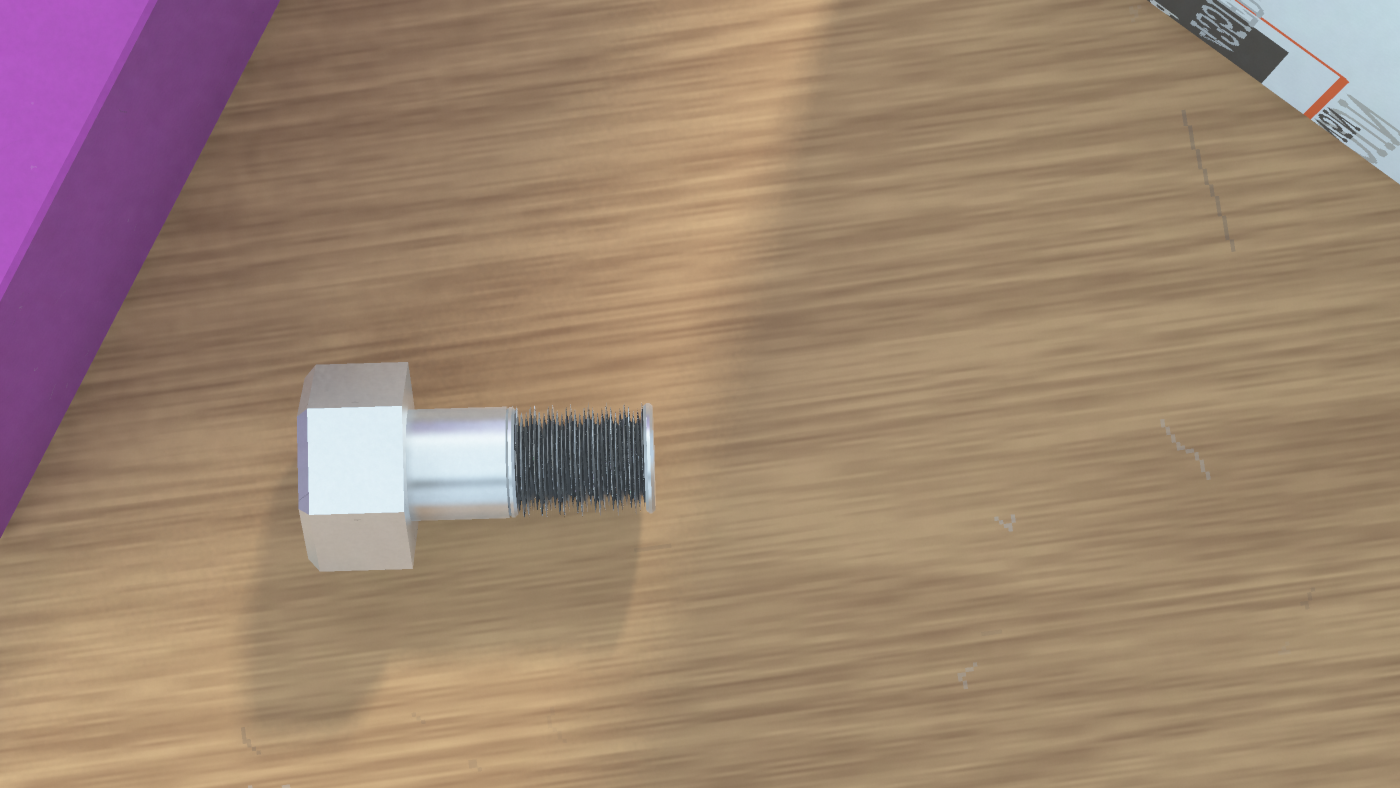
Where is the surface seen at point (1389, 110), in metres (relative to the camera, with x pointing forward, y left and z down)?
(0.484, -0.093, -0.038)

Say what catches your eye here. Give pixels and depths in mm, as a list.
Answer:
- bolt (444, 464): 492 mm

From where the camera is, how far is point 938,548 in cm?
51.1

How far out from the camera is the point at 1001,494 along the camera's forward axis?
0.512m

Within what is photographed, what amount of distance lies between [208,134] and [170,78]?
0.040 meters

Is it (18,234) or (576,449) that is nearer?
(18,234)

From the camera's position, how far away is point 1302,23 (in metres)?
0.475

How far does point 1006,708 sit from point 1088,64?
0.305 ft

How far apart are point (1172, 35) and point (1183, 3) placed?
1.2cm

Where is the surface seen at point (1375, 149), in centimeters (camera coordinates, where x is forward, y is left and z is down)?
(50.7, -9.5, -3.4)

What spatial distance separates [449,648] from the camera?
51.0 centimetres

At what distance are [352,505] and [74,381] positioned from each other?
0.049 metres

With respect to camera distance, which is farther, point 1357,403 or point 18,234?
point 1357,403

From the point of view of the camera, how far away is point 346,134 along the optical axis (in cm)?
51.6

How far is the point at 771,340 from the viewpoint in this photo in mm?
514

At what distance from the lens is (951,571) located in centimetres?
51.1

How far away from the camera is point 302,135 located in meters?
0.516

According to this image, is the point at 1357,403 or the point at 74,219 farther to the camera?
the point at 1357,403
